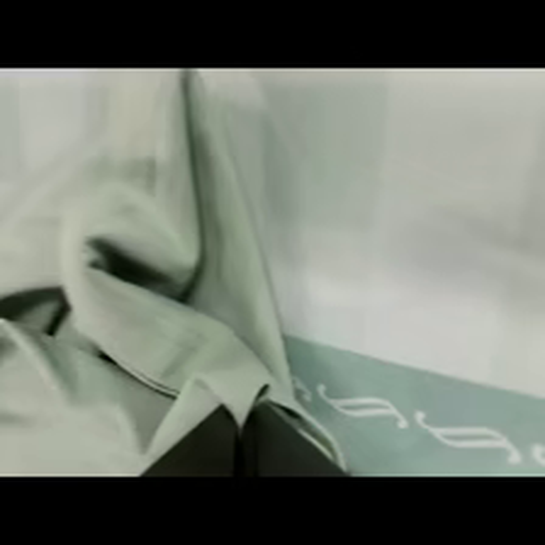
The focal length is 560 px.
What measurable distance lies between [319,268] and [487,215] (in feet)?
0.177

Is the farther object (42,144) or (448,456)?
(42,144)

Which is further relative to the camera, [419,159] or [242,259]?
[242,259]

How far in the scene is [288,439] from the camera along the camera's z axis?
154mm

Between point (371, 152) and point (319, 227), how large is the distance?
2.9 cm

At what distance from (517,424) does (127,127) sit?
0.164 metres

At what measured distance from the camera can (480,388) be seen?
168 millimetres

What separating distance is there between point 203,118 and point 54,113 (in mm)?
74

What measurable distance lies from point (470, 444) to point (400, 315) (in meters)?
0.046

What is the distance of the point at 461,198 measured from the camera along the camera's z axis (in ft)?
0.501

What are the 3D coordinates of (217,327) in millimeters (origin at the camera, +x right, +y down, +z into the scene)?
(-7, 9, 203)

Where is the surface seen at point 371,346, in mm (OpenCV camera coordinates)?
(44, 14, 183)

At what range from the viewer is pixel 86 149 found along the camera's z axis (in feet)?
0.729

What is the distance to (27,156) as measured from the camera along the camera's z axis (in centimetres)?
24.4

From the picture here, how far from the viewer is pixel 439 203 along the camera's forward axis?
15.6 cm

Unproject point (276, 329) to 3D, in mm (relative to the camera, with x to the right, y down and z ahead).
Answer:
(14, 9, 198)

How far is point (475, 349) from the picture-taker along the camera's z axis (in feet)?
0.542

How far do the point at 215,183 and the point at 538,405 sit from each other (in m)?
0.122

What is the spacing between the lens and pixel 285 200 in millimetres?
183

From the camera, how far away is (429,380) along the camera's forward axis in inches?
6.93

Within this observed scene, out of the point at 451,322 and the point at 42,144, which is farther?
the point at 42,144
